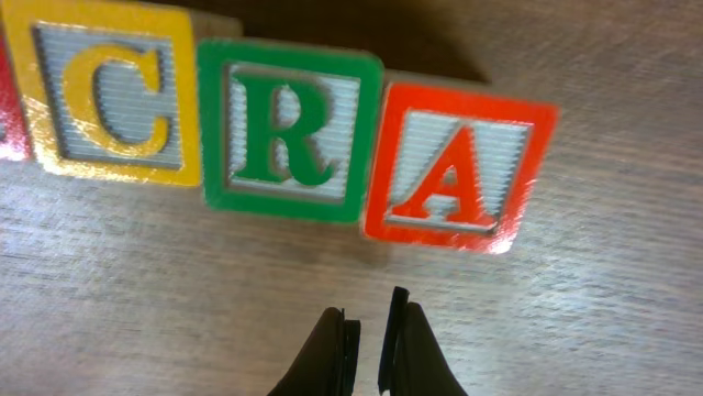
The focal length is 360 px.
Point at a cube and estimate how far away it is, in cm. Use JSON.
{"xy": [289, 97], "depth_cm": 6.0}
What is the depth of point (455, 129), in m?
0.062
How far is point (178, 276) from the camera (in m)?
0.111
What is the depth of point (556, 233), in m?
0.105
